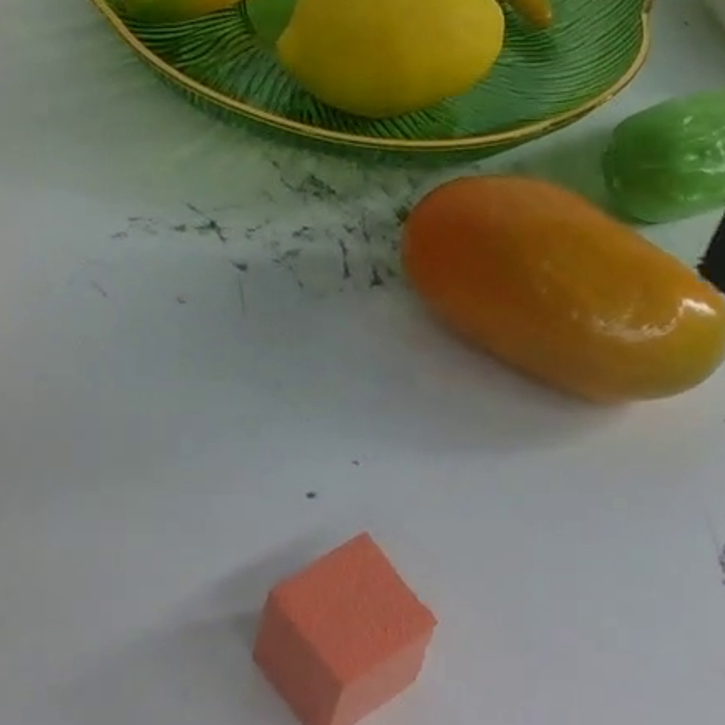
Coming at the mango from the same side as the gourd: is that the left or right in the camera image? Right
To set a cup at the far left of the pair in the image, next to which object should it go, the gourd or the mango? The mango
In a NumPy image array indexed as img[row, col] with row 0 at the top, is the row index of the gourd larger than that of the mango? No
